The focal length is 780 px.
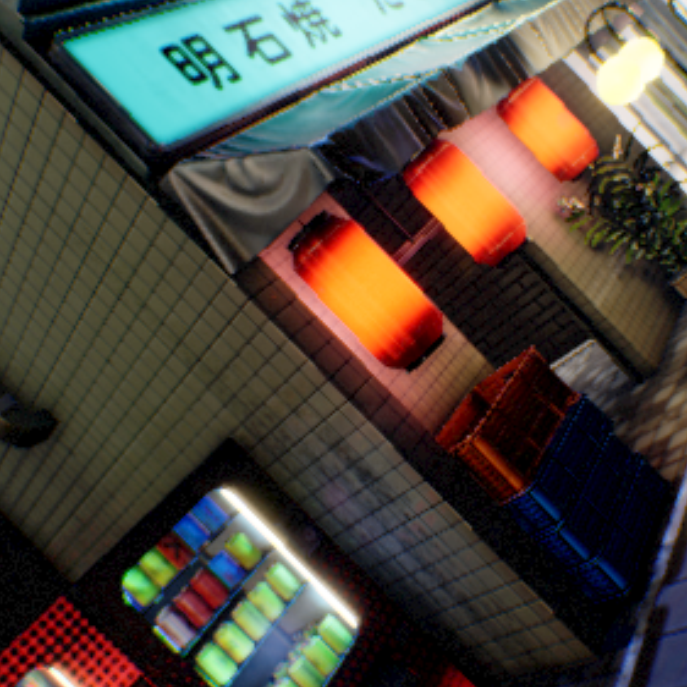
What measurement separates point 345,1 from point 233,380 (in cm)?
280

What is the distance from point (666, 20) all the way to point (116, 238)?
907 cm

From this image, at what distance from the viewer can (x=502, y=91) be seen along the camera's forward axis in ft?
14.7

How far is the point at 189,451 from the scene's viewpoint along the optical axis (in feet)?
16.2

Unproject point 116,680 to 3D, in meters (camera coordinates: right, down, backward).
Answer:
(-0.97, 1.46, -3.59)

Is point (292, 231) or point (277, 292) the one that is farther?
point (292, 231)

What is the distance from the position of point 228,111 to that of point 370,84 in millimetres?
841

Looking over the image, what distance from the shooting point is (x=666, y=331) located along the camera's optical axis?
6868mm

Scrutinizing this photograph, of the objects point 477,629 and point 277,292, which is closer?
point 277,292

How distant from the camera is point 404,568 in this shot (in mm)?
4391

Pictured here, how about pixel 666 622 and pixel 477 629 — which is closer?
pixel 666 622

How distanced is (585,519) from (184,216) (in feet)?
8.66

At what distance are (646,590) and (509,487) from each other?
881 mm

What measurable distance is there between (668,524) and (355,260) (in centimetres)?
232

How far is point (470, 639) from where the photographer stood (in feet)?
14.5

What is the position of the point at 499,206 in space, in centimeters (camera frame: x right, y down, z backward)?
(108, -94, -520)

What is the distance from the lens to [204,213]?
387cm

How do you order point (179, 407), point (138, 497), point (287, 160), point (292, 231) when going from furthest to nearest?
point (138, 497) > point (292, 231) > point (179, 407) > point (287, 160)

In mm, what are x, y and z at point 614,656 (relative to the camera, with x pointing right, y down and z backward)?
(1360, 1544, -3808)

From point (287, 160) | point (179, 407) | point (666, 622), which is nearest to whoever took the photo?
point (287, 160)

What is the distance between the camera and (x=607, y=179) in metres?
7.05

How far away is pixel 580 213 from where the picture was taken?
268 inches

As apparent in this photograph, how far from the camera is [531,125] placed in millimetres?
6316
